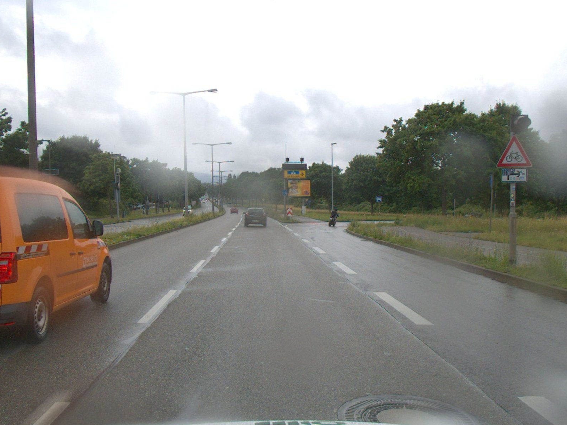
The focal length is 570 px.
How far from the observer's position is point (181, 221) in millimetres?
39083

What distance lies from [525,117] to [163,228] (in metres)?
54.0

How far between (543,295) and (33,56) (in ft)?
42.3

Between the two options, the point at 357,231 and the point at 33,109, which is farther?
the point at 357,231

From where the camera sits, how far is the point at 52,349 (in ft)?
19.7

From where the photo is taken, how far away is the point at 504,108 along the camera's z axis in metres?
67.8

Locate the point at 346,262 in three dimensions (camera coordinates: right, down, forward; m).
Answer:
(1.72, 1.29, 15.58)

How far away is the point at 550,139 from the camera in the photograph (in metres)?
73.3

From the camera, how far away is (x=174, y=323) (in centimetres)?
731

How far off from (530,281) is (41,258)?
9.54 metres

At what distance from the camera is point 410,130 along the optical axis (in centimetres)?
6064

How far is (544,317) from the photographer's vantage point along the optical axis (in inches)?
319

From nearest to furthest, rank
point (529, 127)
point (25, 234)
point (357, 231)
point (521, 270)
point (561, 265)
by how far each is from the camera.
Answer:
point (25, 234)
point (561, 265)
point (521, 270)
point (357, 231)
point (529, 127)

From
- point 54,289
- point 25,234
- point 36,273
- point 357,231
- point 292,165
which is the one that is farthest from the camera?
point 292,165

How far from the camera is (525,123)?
70.1 metres

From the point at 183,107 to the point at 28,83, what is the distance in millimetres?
33472

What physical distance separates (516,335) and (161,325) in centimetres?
431

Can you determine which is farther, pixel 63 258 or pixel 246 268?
pixel 246 268

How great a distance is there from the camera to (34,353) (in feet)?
18.6

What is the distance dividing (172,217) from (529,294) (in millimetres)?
27633

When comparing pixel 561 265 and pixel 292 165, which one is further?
pixel 292 165

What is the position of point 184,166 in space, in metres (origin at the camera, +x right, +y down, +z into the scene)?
(-8.28, -3.68, 47.45)

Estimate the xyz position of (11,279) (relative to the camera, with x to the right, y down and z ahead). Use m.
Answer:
(-2.63, 0.62, 5.47)
